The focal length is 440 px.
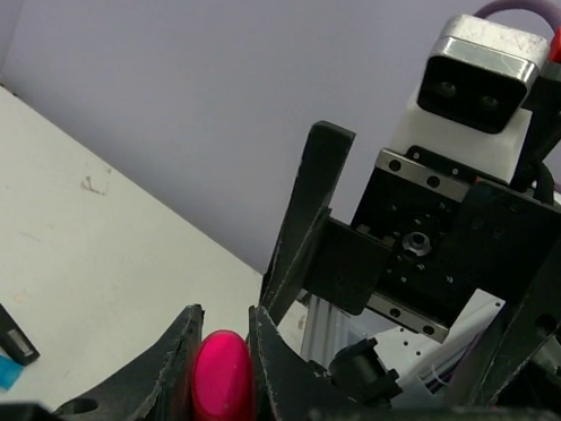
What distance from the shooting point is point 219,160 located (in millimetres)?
821

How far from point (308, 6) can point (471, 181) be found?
574mm

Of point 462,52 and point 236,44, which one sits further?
point 236,44

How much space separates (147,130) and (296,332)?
0.46 m

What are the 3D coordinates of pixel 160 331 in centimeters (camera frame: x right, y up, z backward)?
(-16.2, -16.2, -57.6)

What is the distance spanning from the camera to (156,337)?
1.848 ft

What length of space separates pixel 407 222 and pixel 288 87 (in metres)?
0.56

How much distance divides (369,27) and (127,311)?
1.808ft

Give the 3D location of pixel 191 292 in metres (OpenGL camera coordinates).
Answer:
(-0.138, -0.128, -0.674)

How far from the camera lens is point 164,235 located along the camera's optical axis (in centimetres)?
74.1

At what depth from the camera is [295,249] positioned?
21.4cm

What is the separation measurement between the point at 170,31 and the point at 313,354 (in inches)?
23.61

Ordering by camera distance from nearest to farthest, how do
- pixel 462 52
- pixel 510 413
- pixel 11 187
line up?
pixel 510 413 → pixel 462 52 → pixel 11 187

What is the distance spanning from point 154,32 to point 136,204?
29.6cm

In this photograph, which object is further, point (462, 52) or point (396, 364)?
point (396, 364)

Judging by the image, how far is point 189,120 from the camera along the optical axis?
80.4 cm

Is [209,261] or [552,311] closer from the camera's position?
[552,311]

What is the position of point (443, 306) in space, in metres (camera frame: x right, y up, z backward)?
(0.089, -0.053, -0.244)

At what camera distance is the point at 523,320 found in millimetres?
190

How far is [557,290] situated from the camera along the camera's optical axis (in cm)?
18.8

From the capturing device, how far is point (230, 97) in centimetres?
77.6

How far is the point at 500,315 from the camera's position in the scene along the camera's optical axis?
20.2 centimetres

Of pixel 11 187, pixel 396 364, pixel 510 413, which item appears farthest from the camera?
pixel 11 187
